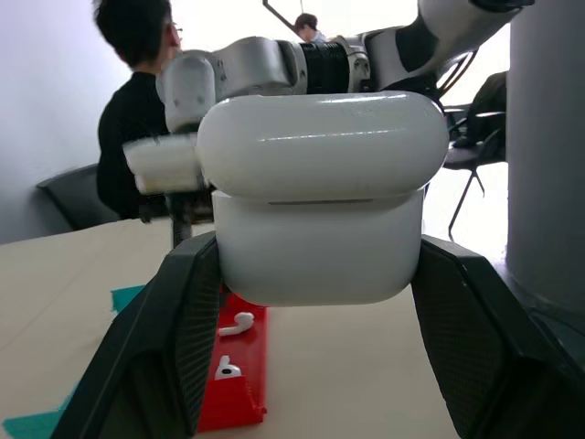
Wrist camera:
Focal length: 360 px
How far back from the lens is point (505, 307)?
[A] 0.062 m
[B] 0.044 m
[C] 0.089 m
A
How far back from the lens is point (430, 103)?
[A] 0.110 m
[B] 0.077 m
B
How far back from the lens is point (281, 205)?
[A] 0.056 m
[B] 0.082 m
B
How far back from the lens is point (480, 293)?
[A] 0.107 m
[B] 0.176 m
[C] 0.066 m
C
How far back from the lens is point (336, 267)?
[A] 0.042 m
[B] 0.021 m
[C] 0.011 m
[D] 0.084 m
D
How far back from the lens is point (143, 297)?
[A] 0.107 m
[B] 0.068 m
B
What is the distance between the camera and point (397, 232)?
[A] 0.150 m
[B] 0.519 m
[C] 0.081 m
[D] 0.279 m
C
